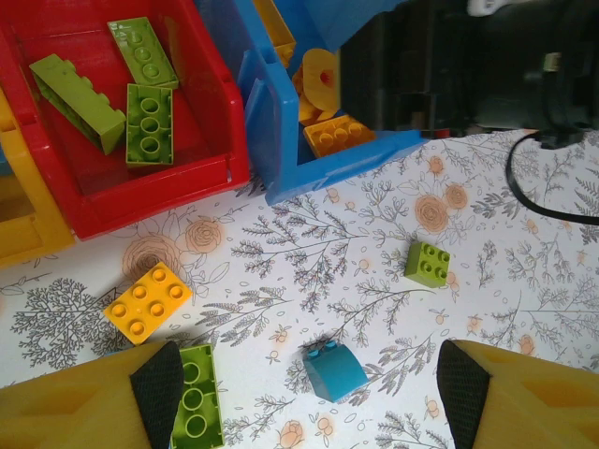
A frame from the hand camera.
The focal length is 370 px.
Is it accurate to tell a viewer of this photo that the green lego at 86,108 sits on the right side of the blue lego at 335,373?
no
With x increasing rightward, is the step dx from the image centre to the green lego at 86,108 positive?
no
